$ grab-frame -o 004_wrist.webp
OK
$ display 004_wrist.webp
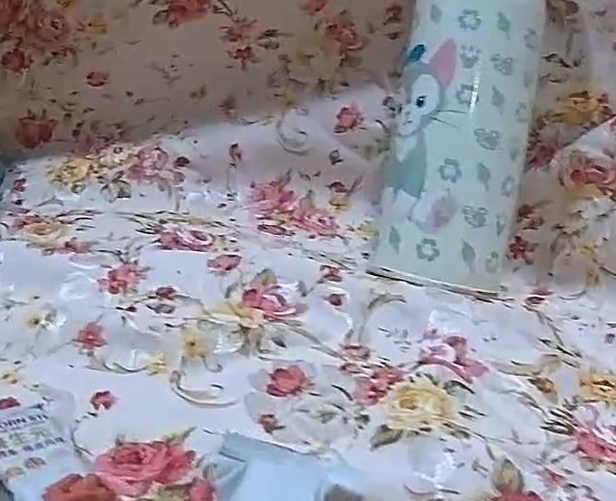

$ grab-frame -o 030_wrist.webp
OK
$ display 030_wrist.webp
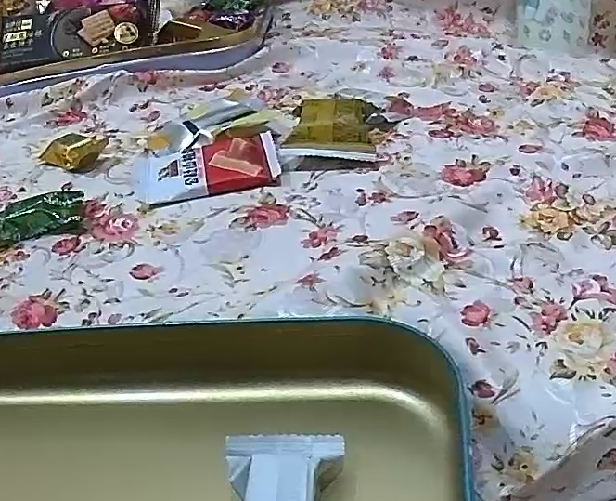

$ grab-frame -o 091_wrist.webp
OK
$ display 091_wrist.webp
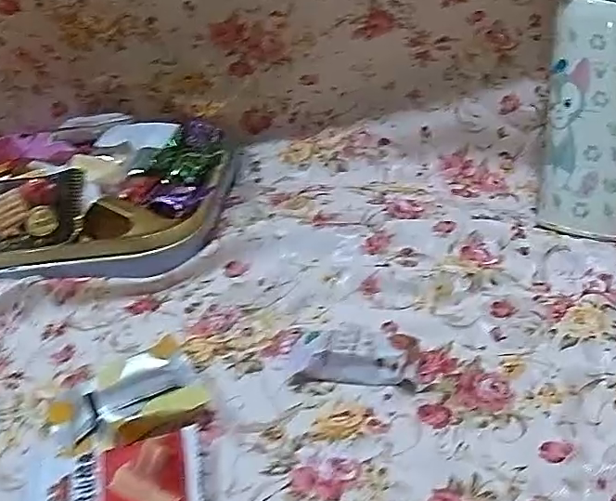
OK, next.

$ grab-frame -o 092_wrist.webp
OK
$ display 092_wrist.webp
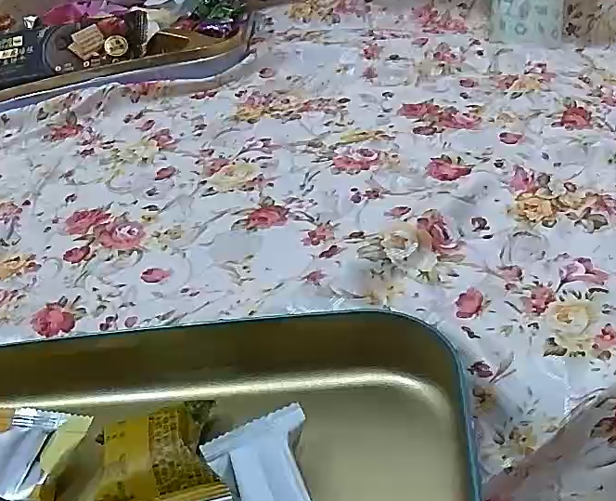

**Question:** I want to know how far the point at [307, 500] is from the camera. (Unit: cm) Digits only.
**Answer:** 21.2

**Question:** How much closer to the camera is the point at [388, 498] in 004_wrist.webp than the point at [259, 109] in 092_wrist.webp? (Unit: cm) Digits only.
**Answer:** 31.6

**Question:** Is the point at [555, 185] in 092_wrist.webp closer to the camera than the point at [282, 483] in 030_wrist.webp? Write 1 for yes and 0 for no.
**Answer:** 0

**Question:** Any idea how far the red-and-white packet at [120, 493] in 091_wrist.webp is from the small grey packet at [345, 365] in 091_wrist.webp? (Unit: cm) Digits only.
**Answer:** 12.1

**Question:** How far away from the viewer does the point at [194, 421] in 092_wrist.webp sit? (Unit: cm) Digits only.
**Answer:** 25.7

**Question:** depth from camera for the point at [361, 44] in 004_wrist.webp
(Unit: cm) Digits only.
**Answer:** 38.8

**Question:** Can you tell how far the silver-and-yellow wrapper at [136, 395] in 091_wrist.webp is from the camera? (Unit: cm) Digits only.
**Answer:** 30.5

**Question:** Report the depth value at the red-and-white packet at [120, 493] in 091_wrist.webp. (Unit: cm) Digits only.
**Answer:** 26.1

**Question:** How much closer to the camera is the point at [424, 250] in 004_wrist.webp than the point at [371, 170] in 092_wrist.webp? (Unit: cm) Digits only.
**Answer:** 10.2

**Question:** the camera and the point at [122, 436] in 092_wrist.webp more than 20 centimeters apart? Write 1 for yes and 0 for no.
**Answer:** 1

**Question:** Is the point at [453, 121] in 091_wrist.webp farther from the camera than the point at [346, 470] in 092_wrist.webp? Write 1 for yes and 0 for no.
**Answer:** 1

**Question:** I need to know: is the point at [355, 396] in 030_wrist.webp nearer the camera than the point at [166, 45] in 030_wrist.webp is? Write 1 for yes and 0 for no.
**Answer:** 1

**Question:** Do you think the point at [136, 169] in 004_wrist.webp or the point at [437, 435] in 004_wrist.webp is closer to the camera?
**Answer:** point at [437, 435] in 004_wrist.webp

